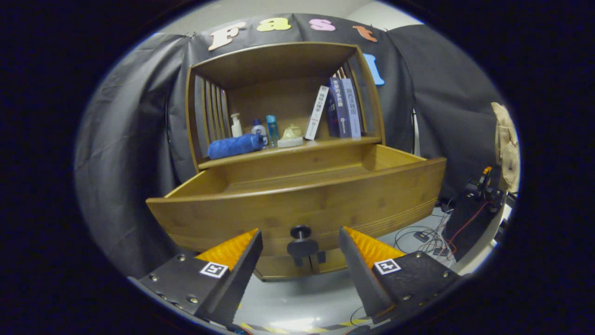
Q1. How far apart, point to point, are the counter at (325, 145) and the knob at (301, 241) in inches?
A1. 11.1 in

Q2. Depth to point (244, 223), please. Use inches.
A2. 7.3 in

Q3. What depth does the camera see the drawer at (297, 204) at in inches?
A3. 7.0 in

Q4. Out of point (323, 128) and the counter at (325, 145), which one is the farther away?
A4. Point (323, 128)

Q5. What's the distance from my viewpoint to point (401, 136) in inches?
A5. 32.1 in

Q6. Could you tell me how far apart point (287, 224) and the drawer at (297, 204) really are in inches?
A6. 1.5 in

